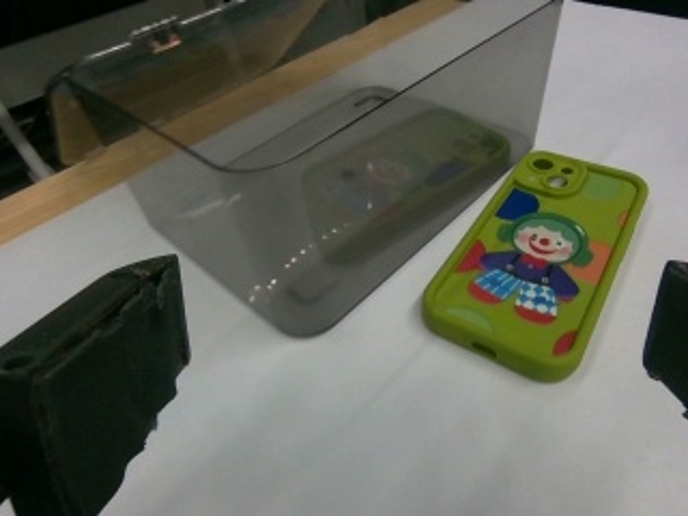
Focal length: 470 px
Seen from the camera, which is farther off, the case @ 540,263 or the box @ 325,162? the case
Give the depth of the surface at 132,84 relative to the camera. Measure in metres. around 0.274m
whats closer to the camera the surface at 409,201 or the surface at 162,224 the surface at 409,201
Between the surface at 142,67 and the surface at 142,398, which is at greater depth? the surface at 142,67
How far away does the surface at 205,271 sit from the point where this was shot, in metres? around 0.268m
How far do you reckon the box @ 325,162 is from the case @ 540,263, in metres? around 0.124m
